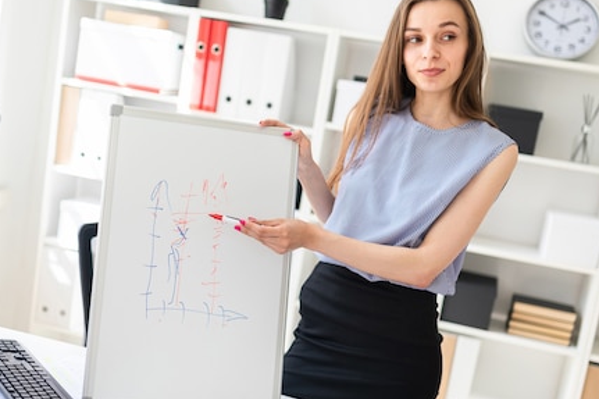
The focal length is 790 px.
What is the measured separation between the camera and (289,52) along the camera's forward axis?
3.24 m

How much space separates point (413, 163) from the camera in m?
1.81

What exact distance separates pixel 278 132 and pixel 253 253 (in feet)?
0.83

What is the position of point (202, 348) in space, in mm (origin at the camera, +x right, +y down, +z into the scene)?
(-192, 294, 1553)

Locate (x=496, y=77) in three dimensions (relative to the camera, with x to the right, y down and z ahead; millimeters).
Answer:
(822, -509, 3362)

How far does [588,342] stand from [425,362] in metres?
1.56

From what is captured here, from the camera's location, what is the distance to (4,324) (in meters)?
3.78

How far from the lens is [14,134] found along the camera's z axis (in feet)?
11.6

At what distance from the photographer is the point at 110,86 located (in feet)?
11.1

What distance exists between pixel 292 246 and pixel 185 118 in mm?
330

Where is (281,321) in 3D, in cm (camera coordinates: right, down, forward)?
(-4, 25, 163)

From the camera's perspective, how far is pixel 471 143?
70.2 inches

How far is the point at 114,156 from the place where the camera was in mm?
1513

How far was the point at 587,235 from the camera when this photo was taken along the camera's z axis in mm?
3116

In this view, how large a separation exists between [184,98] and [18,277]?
1.27m

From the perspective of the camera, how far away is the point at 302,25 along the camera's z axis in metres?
3.22

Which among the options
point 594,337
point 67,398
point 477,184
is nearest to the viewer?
point 67,398

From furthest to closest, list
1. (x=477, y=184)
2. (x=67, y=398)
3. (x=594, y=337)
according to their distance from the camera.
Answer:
1. (x=594, y=337)
2. (x=477, y=184)
3. (x=67, y=398)

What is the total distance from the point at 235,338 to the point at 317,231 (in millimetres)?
272

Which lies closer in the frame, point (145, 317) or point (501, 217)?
point (145, 317)

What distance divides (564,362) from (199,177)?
2.45 m

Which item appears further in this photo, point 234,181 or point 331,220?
point 331,220
